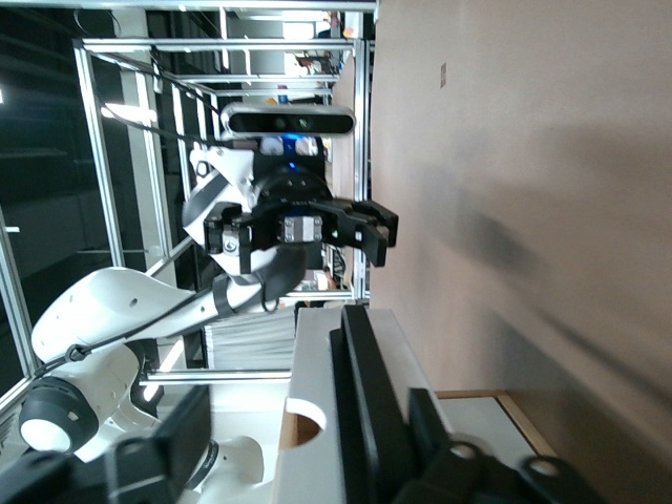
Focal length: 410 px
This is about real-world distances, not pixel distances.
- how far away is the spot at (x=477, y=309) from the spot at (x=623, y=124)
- 10.2 in
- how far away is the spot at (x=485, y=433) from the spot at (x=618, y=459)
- 3.8 in
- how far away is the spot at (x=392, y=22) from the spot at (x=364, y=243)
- 32.0 in
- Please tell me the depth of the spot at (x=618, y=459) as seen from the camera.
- 9.2 in
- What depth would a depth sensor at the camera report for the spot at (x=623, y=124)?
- 9.0 in
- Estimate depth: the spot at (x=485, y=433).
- 12.4 in
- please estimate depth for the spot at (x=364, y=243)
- 12.1 in
